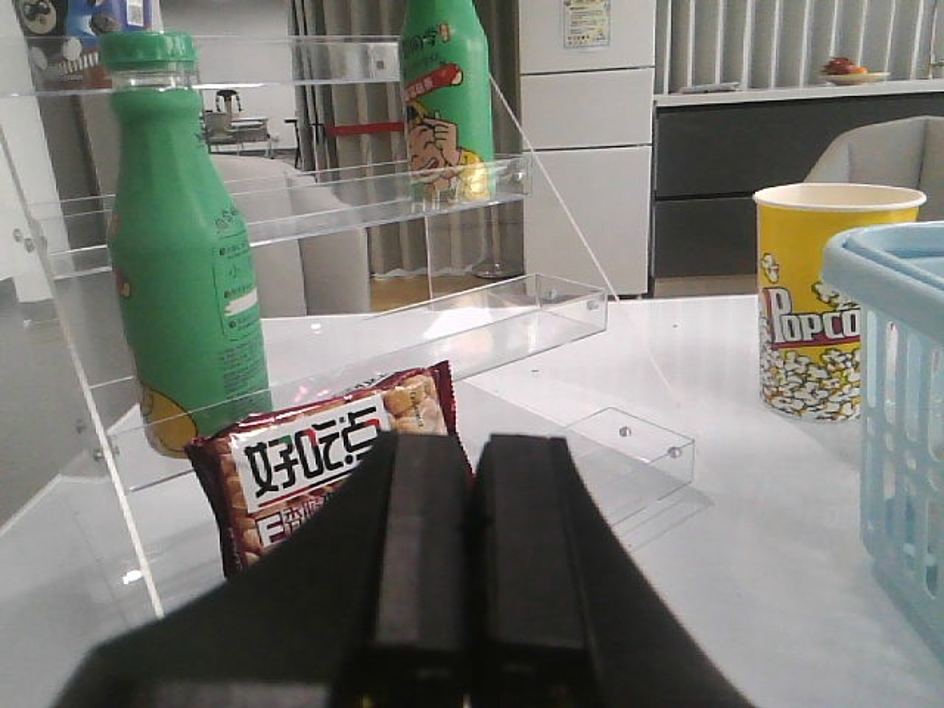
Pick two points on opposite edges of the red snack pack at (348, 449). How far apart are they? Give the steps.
Physical size ≈ 13.3 cm
Opposite edges: (212, 507), (453, 406)
Size in the image = √((453 − 212)² + (507 − 406)²) = 261 px
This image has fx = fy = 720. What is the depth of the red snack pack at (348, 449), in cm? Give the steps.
Depth = focal length × physical size ÷ size in the image = 720 × 13.3 ÷ 261 = 36.7 cm
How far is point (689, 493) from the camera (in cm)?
49.7
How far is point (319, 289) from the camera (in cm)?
157.1
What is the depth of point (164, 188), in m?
0.338
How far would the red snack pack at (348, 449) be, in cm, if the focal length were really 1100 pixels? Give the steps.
Depth = focal length × physical size ÷ size in the image = 1100 × 13.3 ÷ 261 = 56.1 cm
